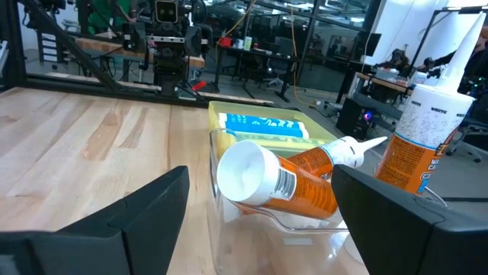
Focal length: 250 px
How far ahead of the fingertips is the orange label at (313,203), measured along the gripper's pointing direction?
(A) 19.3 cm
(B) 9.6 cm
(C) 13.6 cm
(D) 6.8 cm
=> (B) 9.6 cm
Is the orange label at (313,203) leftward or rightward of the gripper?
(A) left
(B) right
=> (B) right
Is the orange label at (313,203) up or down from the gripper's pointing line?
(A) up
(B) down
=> (B) down
